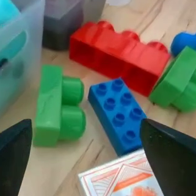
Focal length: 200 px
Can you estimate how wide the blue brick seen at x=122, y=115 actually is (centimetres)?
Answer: around 3.6 centimetres
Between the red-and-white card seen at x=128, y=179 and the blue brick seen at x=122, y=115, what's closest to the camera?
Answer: the red-and-white card
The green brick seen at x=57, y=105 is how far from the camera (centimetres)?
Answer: around 14.9 centimetres
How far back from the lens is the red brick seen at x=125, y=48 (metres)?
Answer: around 0.196 metres
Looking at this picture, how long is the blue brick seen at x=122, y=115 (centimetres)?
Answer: around 6.2 centimetres
